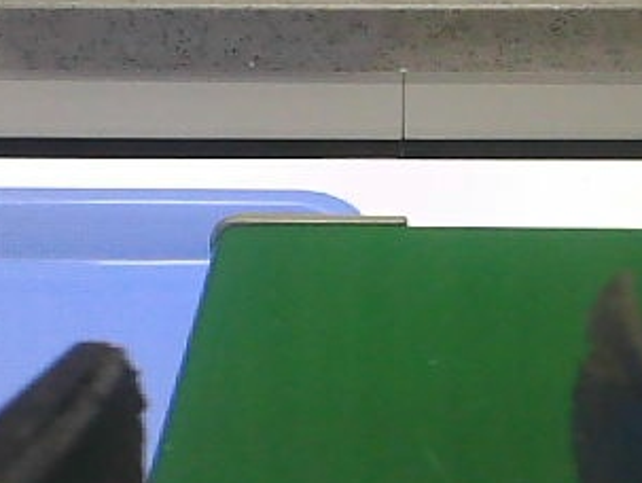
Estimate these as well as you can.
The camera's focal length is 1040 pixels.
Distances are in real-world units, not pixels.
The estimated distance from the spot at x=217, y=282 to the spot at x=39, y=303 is 132 millimeters.
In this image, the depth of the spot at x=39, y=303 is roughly 489 millimeters.
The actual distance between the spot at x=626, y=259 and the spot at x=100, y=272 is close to 248 millimeters.
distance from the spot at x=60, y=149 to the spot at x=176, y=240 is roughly 131 millimeters
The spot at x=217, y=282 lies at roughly 394 millimeters from the camera.
